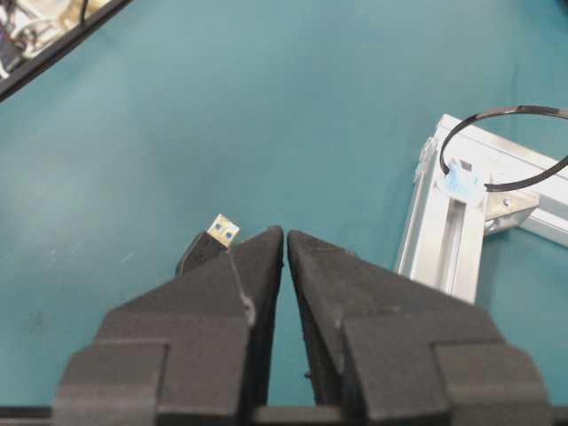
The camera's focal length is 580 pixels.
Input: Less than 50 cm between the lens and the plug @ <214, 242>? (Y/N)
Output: Y
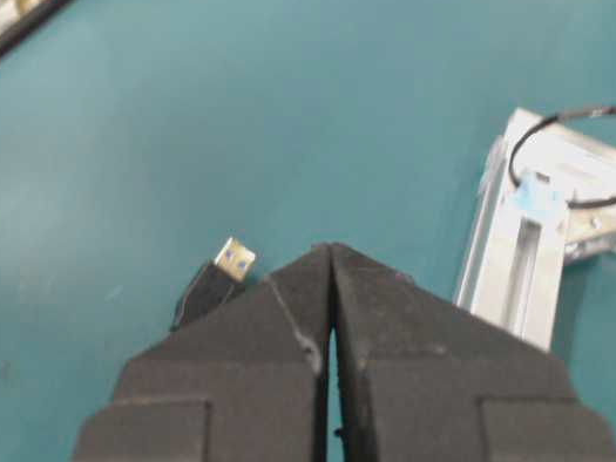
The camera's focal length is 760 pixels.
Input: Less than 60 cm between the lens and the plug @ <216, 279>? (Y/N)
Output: Y
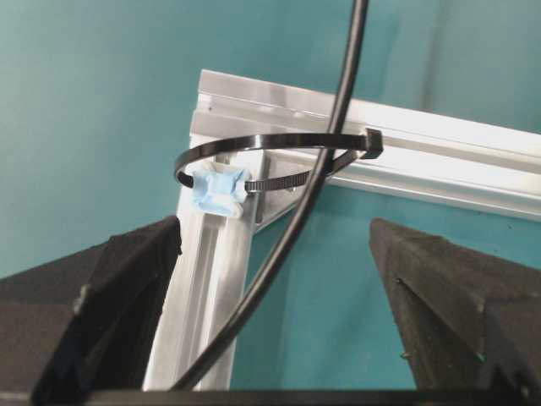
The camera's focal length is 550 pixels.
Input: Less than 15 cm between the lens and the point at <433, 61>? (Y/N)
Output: N
